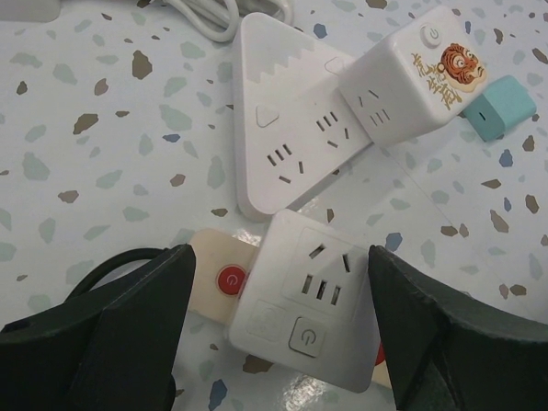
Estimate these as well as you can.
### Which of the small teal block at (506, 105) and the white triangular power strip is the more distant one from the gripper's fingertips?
the small teal block

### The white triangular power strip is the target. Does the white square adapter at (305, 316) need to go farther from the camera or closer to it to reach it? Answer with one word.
farther

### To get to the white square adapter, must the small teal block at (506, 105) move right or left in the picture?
left

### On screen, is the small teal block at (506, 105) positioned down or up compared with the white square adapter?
up

